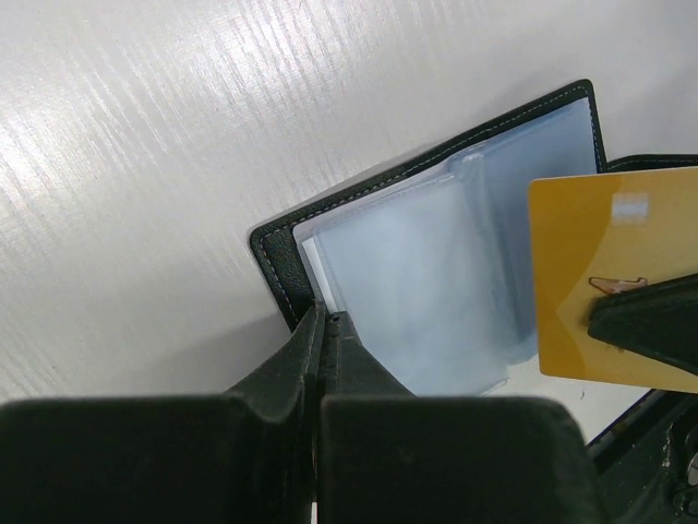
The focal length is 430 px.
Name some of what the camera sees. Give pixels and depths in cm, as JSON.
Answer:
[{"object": "tan-gold card", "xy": [611, 274], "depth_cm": 13.1}]

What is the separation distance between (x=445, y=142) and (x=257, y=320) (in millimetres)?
94

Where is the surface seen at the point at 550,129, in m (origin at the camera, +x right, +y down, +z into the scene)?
(0.080, -0.055, 0.170)

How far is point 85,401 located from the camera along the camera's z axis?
0.033 meters

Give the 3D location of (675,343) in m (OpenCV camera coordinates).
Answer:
(0.099, 0.023, 0.128)

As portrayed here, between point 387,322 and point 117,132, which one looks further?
point 387,322

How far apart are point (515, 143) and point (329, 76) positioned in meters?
0.076

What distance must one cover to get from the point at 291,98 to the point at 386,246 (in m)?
0.057

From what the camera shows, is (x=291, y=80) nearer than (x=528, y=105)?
Yes

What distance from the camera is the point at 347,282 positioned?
0.145 meters

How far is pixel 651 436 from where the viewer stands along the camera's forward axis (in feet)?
0.886

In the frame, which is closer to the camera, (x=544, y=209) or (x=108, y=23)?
(x=108, y=23)

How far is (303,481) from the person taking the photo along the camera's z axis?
66 mm

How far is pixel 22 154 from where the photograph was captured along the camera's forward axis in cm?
10.8

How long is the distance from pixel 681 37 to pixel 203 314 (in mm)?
246

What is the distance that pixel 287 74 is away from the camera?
131mm

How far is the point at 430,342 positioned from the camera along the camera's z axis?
0.164m

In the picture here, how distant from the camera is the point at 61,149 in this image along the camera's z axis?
0.111 metres
